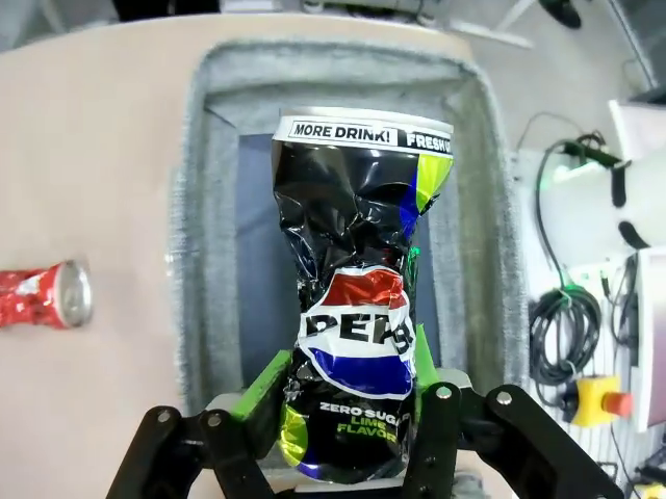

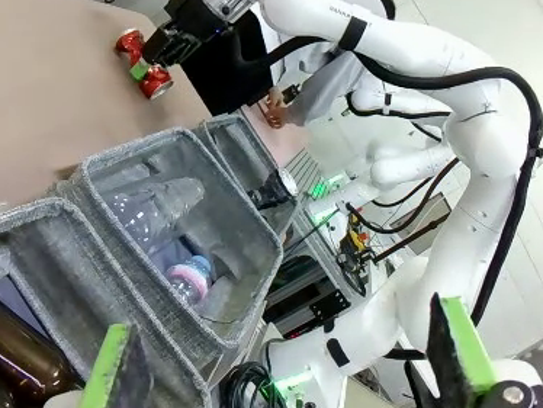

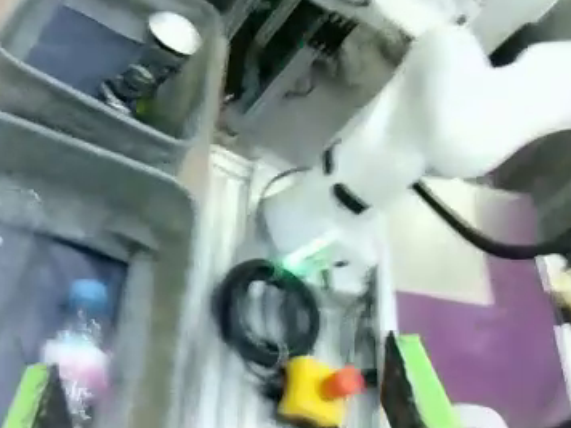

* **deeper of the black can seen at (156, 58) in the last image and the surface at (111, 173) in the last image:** The black can seen at (156, 58) in the last image
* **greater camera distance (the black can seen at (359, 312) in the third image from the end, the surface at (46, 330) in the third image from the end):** The surface at (46, 330) in the third image from the end
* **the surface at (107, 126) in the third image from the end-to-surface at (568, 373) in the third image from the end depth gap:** 18.9cm
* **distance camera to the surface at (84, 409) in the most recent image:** 38.6cm
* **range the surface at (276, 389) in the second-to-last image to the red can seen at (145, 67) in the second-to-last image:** 62.7cm
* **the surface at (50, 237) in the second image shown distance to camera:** 40.8cm
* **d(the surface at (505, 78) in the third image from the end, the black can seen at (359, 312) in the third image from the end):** 148.8cm
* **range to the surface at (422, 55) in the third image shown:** 70.6cm
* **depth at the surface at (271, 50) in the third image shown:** 205.7cm
